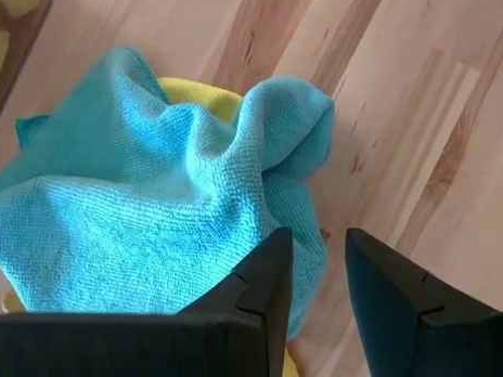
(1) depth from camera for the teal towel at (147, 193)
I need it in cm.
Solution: Along the camera's viewing axis, the teal towel is 16.7 cm out.
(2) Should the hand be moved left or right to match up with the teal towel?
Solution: For alignment with the teal towel, the direction of travel is left.
